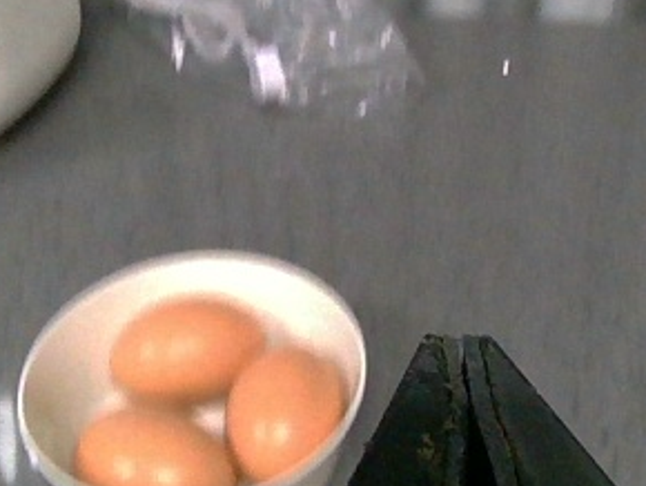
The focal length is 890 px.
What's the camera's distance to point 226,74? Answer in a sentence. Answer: Relative to the camera, point 226,74 sits at a depth of 586 mm.
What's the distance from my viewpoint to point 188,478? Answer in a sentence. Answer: Measured from the camera, point 188,478 is 287 mm away.
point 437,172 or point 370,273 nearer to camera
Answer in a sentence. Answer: Out of point 437,172 and point 370,273, closest to the camera is point 370,273.
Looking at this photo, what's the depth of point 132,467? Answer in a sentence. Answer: From where the picture was taken, point 132,467 is about 288 mm away.
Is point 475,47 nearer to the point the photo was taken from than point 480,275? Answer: nope
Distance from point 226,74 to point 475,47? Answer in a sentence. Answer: As the crow flies, point 475,47 to point 226,74 is 177 mm.
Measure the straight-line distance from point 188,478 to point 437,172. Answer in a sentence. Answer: As the crow flies, point 188,478 to point 437,172 is 254 mm.
